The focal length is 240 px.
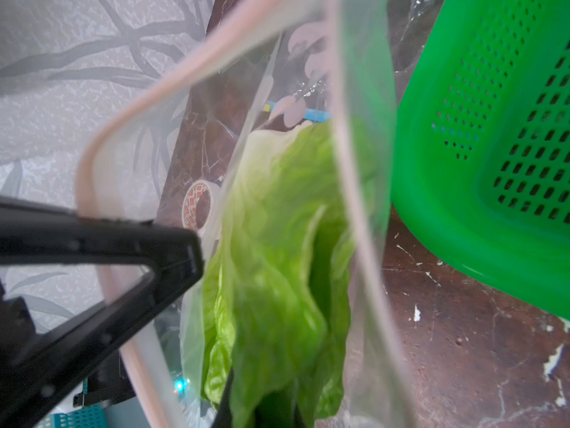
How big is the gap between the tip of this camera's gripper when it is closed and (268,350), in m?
0.03

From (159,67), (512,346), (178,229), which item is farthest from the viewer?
(159,67)

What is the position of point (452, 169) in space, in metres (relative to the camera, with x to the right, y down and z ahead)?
(0.116, -0.029, 0.187)

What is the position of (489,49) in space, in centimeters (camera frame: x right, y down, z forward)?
(12.6, -9.6, 16.9)

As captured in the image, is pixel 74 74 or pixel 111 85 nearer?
pixel 74 74

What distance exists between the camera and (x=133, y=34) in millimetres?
474

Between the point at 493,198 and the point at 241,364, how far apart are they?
0.22m

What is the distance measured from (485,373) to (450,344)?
0.02 m

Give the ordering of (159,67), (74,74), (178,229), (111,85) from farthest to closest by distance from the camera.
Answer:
(159,67)
(111,85)
(74,74)
(178,229)

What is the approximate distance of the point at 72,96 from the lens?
0.42 m

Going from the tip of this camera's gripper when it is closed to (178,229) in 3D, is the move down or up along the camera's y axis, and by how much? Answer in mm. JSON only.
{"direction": "up", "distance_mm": 47}

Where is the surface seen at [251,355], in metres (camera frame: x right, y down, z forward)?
(-0.010, 0.039, 0.070)

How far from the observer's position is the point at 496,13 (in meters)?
0.16

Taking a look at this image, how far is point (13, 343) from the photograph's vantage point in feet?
0.20

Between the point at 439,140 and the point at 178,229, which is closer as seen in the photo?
the point at 178,229

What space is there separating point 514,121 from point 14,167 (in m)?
0.70

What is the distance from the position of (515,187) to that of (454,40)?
0.365 feet

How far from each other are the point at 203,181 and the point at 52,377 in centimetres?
36.5

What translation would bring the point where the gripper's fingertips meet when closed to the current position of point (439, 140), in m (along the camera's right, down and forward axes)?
(0.108, -0.095, 0.073)

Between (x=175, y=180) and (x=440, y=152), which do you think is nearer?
(x=440, y=152)

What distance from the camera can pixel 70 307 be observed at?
513 millimetres

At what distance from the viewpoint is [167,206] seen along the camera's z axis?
503 mm

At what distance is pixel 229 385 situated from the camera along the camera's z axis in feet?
0.22

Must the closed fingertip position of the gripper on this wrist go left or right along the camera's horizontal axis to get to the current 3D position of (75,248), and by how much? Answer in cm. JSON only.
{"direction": "left", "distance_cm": 4.0}

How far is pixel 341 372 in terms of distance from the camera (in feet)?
0.28

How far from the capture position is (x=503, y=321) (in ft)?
0.63

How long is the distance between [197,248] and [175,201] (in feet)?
1.52
